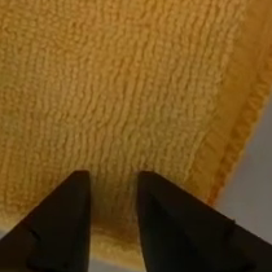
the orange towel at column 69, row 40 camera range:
103 mm
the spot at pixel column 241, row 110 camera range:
112 mm
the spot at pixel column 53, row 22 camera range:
102 mm
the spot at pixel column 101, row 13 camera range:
103 mm
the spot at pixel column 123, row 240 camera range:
113 mm
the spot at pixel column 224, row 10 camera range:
106 mm
